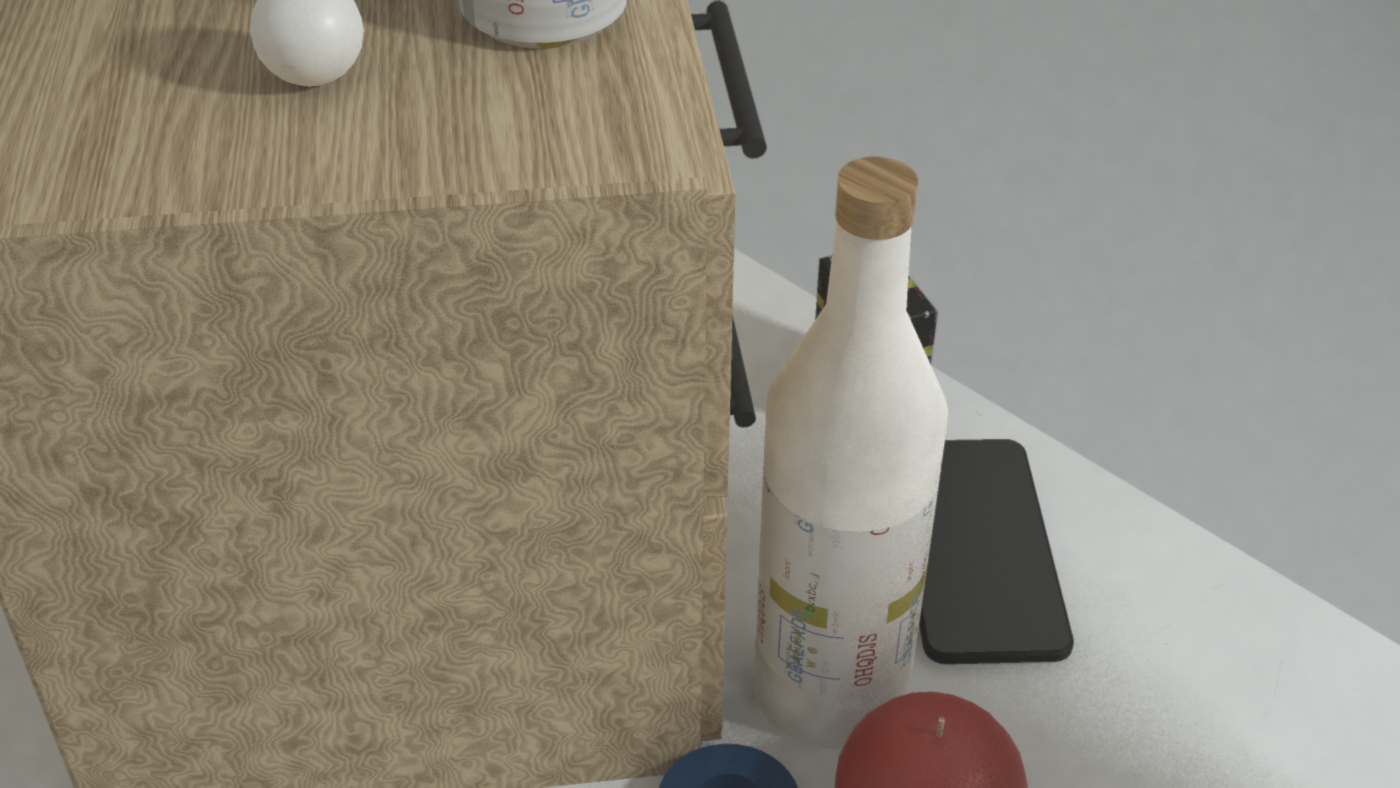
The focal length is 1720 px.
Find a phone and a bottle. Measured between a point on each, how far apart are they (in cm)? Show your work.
Phone: at (991, 563), depth ≈ 89.5 cm
Bottle: at (849, 479), depth ≈ 69.7 cm
Gap across the image ≈ 10.6 cm
Depth gap = 89.5 - 69.7 = 19.8 cm
Distance = √(gap across the image² + depth gap²) = √(10.6² + 19.8²) = 22.5 cm
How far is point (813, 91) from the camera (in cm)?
247.2
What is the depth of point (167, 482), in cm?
64.3
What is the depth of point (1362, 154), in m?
2.36
